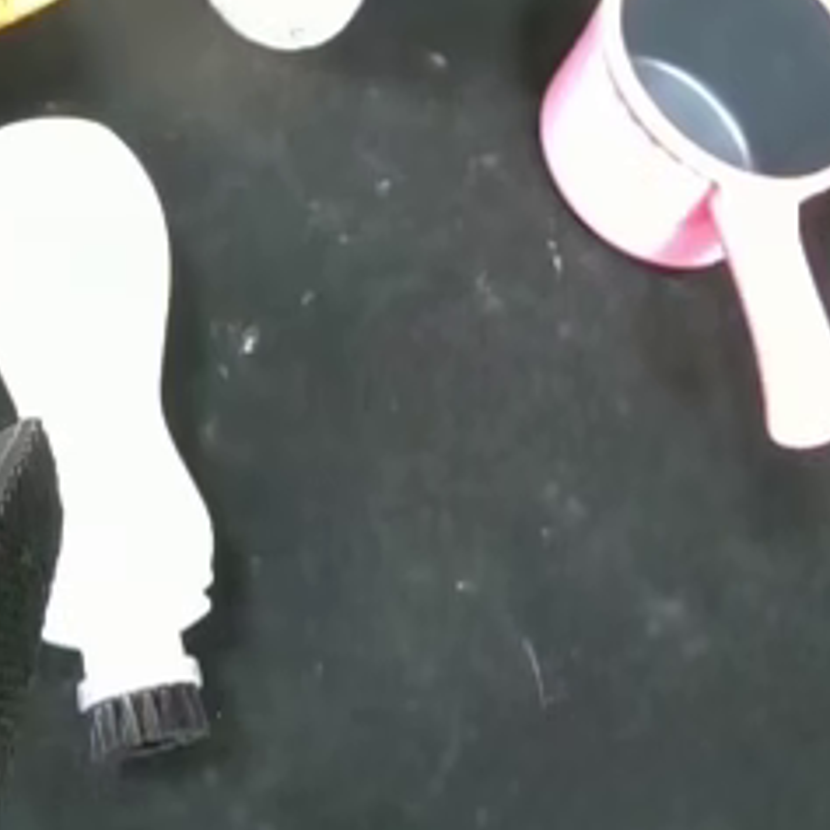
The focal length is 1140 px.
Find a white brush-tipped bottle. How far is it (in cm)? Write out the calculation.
Pixel: (75, 309)
Edges: (37, 122), (162, 747)
Apparent span = √((162 - 37)² + (747 - 122)²) = 637 px
True span ≈ 14.6 cm
Distance from the camera = focal length · true span / apparent span = 1140 · 14.6 / 637 = 26.1 cm
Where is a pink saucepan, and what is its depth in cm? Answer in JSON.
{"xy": [705, 82], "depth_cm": 36.0}
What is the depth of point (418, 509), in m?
0.299
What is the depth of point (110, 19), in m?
0.320
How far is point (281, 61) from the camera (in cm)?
33.2
